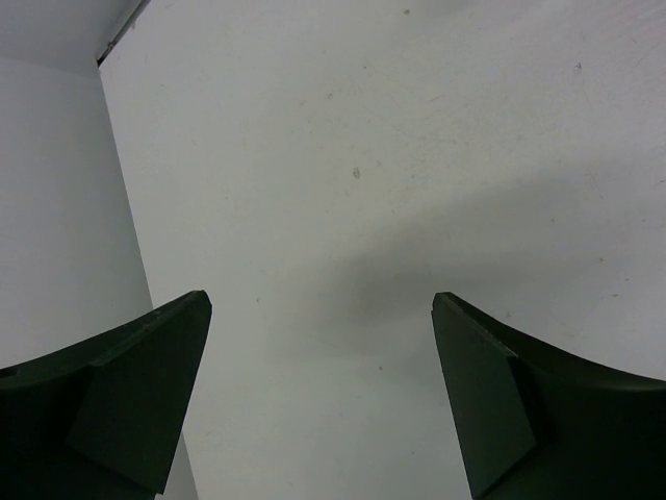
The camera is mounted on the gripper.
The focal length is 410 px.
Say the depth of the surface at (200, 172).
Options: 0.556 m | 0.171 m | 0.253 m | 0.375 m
0.375 m
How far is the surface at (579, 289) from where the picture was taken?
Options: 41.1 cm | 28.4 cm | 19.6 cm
19.6 cm
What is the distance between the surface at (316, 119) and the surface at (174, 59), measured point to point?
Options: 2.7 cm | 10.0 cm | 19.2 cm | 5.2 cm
19.2 cm
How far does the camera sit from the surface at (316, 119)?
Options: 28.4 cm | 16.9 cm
28.4 cm
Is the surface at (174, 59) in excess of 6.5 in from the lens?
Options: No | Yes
Yes
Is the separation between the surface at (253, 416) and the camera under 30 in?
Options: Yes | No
Yes
